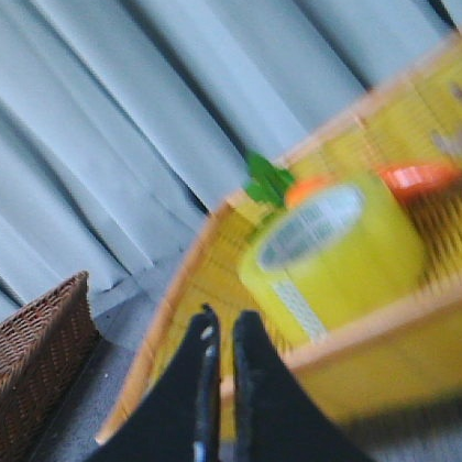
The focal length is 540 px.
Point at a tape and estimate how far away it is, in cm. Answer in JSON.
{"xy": [333, 250], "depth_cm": 31.0}
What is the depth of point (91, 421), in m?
0.460
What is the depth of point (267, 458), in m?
0.065
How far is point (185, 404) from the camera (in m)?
0.078
